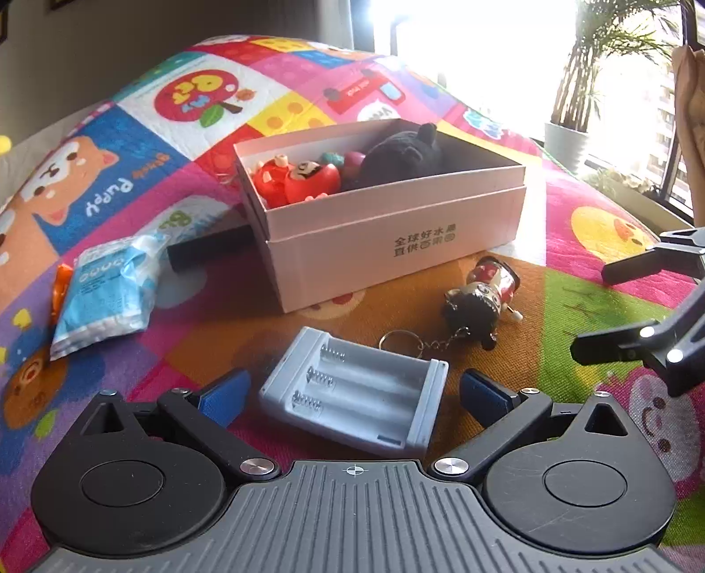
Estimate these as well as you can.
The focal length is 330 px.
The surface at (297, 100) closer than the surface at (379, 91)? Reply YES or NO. YES
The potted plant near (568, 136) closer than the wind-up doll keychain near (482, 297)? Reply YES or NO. NO
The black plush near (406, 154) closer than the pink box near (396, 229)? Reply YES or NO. NO
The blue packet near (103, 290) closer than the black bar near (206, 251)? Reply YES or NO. YES
